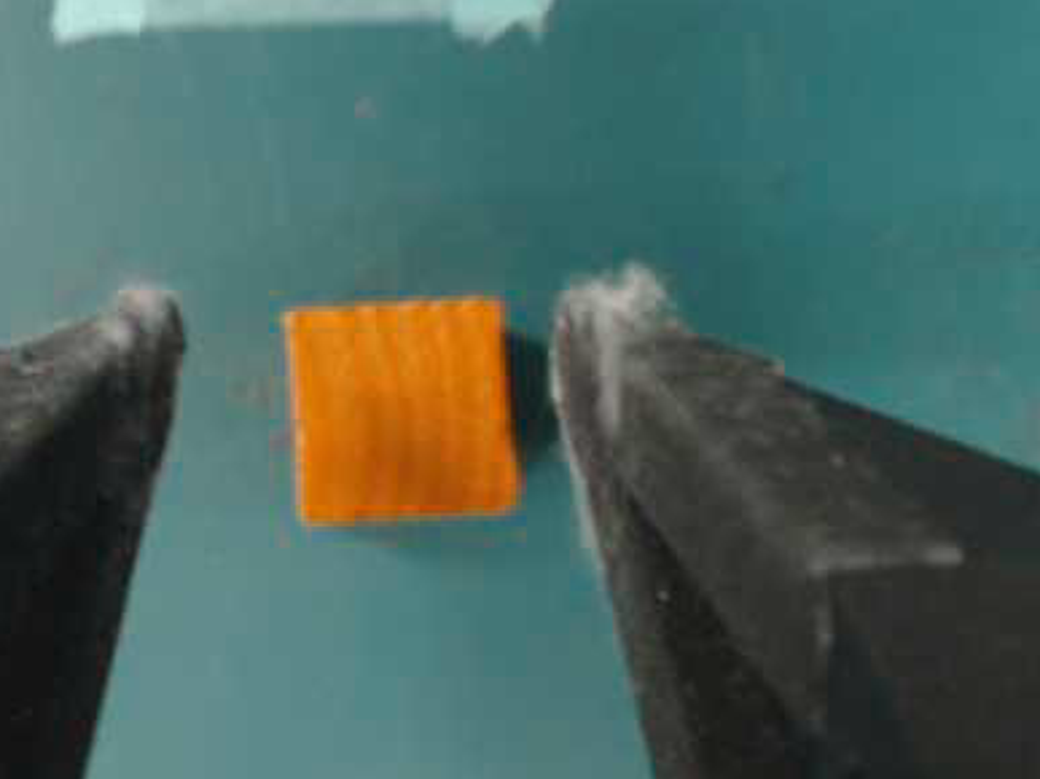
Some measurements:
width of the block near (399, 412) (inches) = 0.9
